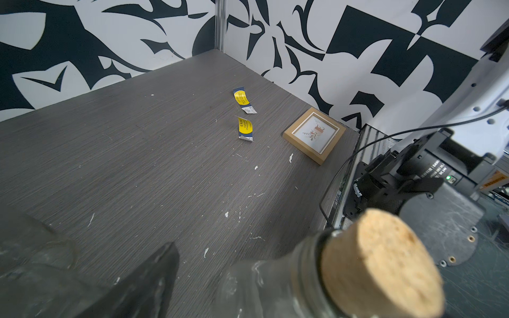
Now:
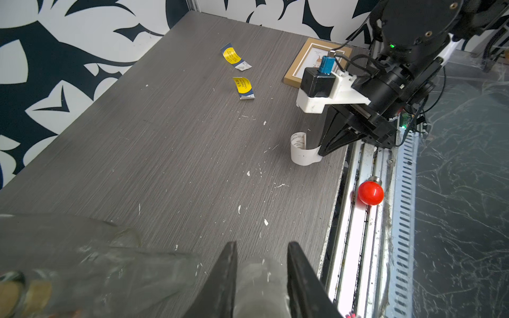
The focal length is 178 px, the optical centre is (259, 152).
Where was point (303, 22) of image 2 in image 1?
[309, 93]
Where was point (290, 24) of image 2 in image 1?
[298, 90]
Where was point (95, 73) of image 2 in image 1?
[105, 66]
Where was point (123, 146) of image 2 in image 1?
[102, 144]
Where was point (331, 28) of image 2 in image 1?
[331, 105]
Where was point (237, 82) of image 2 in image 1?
[241, 122]
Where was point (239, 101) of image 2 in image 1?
[237, 139]
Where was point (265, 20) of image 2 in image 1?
[278, 79]
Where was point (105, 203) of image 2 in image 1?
[52, 201]
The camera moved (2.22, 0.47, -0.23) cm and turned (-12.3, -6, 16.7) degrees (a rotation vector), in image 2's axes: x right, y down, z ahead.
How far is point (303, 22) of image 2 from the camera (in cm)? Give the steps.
In image 1: (309, 93)
Lens distortion: small, but non-square pixels can throw off triangulation
Depth ≈ 66.6 cm
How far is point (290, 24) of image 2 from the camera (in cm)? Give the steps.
In image 1: (298, 90)
Lens distortion: small, but non-square pixels can throw off triangulation
Depth ≈ 68.8 cm
